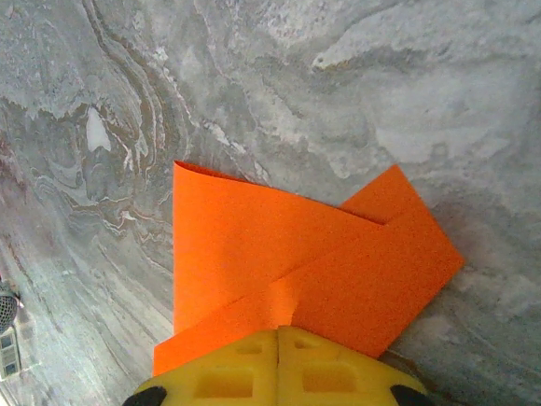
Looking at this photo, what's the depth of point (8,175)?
Roughly 25.9 cm from the viewpoint.
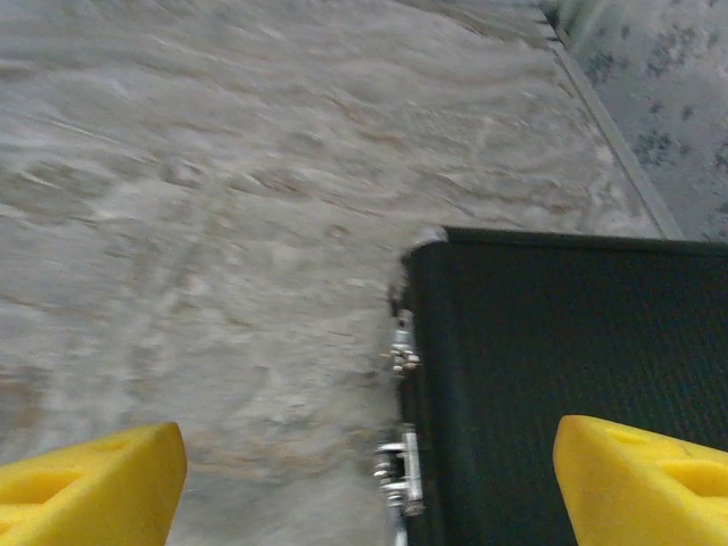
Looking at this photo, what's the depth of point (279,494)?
Roughly 20.0 cm from the viewpoint.
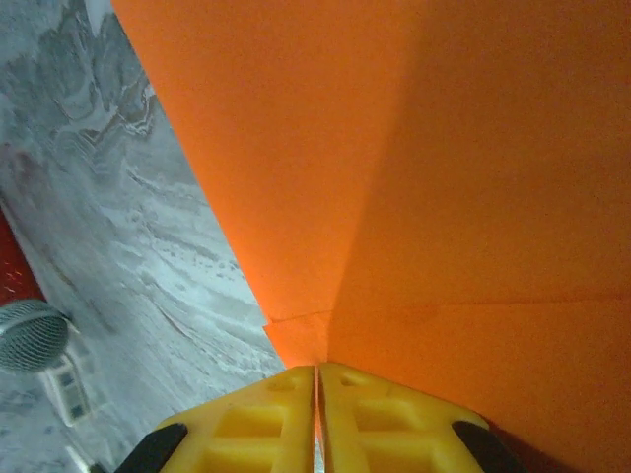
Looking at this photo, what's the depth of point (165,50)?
Roughly 9.6 cm from the viewpoint.
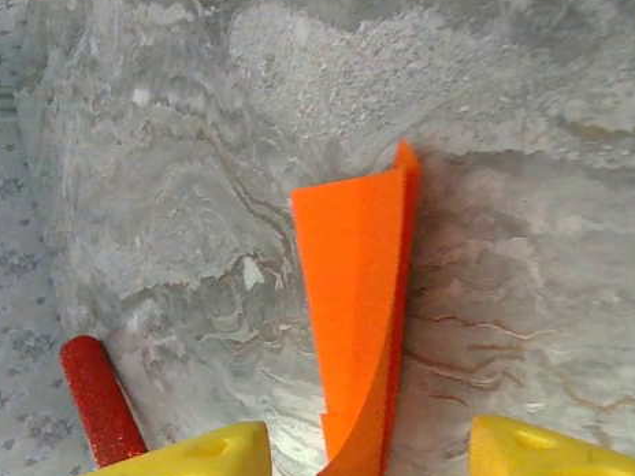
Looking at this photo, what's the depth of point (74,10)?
Roughly 49.5 cm from the viewpoint.
